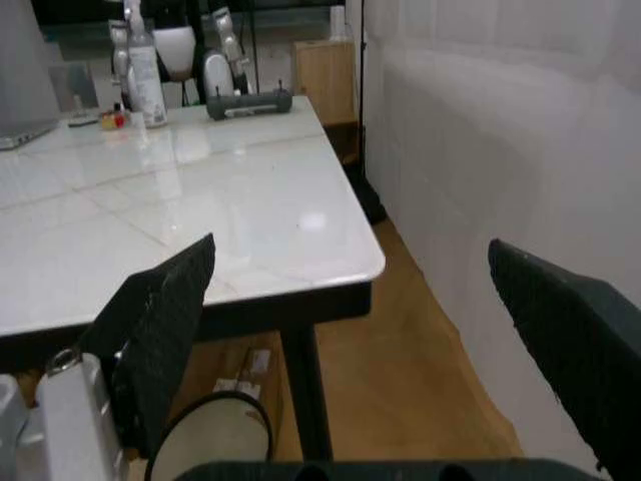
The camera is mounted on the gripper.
Prompt: How far off is the spot at column 152, row 50 from whoever took this picture? In inches, please. Reply in plain English.
Response: The camera is separated from the spot at column 152, row 50 by 29.4 inches.

Prompt: Which object lies further away from the lens, the spot at column 344, row 305 or the spot at column 472, row 435? Reply in plain English.
Response: Of the spot at column 344, row 305 and the spot at column 472, row 435, the more remote from the camera is the spot at column 472, row 435.

Prompt: How far off is the spot at column 501, row 121 from whoever took this picture? In inches, please. Reply in plain English.
Response: The camera is separated from the spot at column 501, row 121 by 35.2 inches.

Prompt: What depth would a depth sensor at the camera report for the spot at column 38, row 106? In inches, please. Reply in plain English.
Response: The depth of the spot at column 38, row 106 is 91.5 inches.

